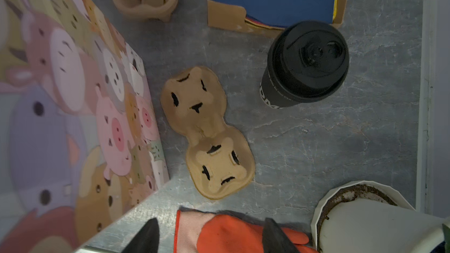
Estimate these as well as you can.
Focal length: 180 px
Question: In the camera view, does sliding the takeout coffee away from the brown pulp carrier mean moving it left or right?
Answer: right

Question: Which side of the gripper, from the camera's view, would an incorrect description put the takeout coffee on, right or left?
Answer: left

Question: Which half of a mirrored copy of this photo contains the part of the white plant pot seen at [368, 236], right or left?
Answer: left

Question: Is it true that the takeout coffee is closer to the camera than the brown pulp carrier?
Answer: yes

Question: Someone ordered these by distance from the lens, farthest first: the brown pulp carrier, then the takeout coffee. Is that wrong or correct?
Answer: correct

